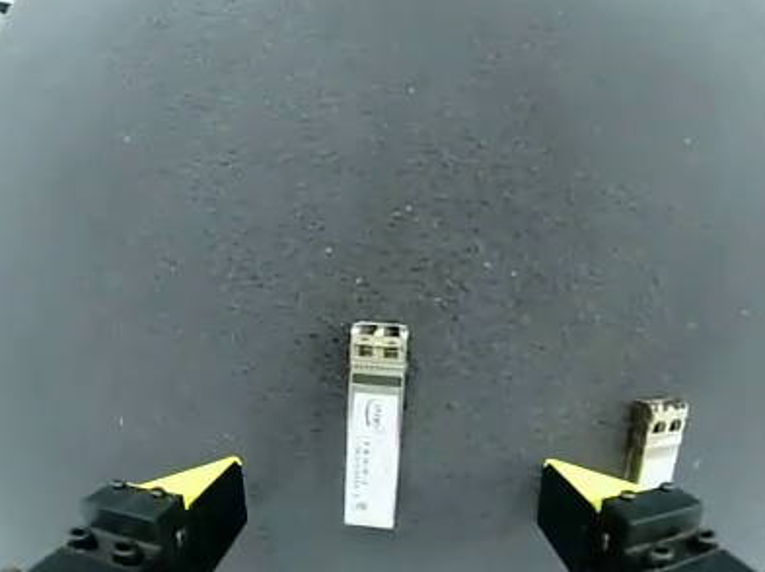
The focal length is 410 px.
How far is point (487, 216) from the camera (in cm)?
10.7
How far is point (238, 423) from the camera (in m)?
0.11
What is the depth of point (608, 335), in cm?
10.5
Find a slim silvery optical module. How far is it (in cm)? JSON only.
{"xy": [378, 345], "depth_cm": 10.2}
